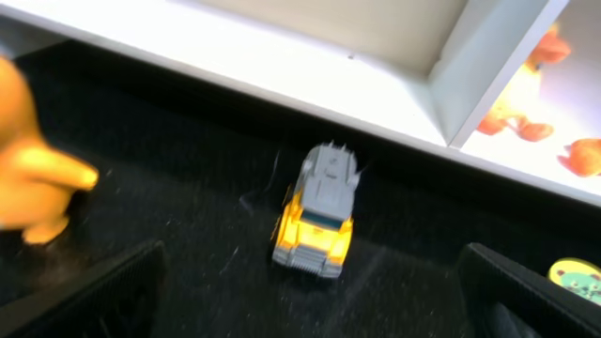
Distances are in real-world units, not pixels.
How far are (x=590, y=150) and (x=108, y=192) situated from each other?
469mm

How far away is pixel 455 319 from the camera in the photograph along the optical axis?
25.7 centimetres

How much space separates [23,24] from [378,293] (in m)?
0.541

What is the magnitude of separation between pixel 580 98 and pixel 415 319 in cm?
35.4

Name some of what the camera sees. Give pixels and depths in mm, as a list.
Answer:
- orange duck toy [27, 169]: 192 mm

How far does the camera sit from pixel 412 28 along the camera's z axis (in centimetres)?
40.8

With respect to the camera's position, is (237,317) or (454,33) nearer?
(237,317)

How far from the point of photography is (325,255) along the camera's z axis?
23.1cm

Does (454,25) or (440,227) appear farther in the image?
(454,25)

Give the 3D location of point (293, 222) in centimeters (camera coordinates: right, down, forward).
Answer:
(0.0, 4.1, 24.1)

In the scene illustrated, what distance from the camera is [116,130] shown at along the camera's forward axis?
34.4 centimetres

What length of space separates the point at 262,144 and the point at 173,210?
0.145 meters

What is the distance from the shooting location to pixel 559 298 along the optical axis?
0.205 ft

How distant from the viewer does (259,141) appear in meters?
0.386

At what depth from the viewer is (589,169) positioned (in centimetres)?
29.5

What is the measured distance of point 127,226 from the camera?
25.6 cm

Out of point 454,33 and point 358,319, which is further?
point 454,33

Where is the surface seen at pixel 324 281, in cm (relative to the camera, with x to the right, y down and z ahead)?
(2.6, 9.4, 25.8)
